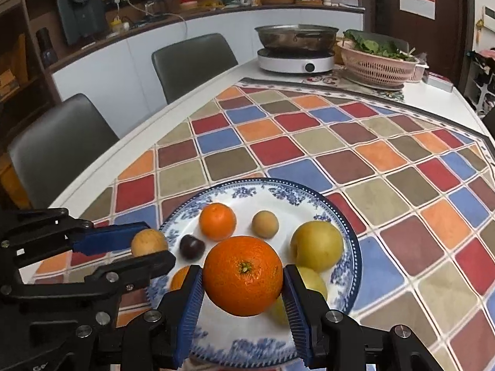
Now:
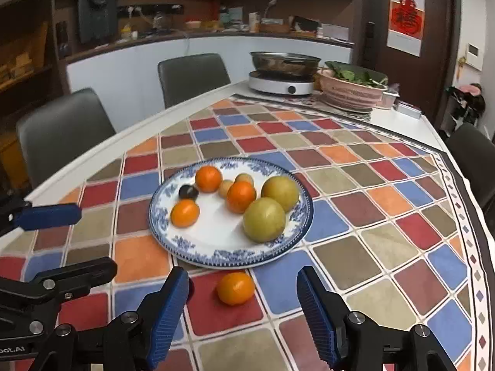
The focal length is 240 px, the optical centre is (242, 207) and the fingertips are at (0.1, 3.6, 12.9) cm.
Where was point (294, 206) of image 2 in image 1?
[337, 261]
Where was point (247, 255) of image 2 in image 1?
[275, 348]
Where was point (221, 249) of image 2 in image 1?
[241, 339]
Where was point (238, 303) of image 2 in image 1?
out of view
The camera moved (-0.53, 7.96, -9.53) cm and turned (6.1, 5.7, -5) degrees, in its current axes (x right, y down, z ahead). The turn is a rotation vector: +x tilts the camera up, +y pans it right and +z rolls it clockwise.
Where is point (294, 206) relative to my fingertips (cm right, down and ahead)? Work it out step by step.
In image 1: (337, 261)
Lens distortion: small
With the camera's turn undone = (337, 261) rotated by (-6.1, -5.7, 5) degrees = (307, 293)
Shift in y = 293 - 206 = 87 px
Pixels from centre = 293 - 207 = 86 px
Depth = (focal length * move down - pixels from centre * move ahead) / shift = (240 * 7.96 - 86 * (-9.53)) / 87 = (1910.4 - (-819.58)) / 87 = 2729.98 / 87 = 31.4 cm
Right of the camera ~ 7.0 cm
Down from the camera ~ 0.0 cm
Offset = (right, down, depth) - fingertips = (7.0, 0.0, 31.4) - (0.1, 3.6, 12.9) = (6.9, -3.6, 18.5) cm
Between the fingers? no
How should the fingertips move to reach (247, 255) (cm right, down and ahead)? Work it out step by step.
In image 1: (275, 348)
Lens distortion: too large to triangulate
Depth ~ 25.0 cm
Right of the camera = (x - centre x) * depth / focal length = (247 - 242) * 25.0 / 240 = 0.5 cm
Down from the camera = (y - centre y) * depth / focal length = (255 - 207) * 25.0 / 240 = 5.0 cm
Offset = (right, down, depth) - fingertips = (0.5, 5.0, 25.0) - (0.1, 3.6, 12.9) = (0.4, 1.4, 12.1) cm
Between the fingers? no
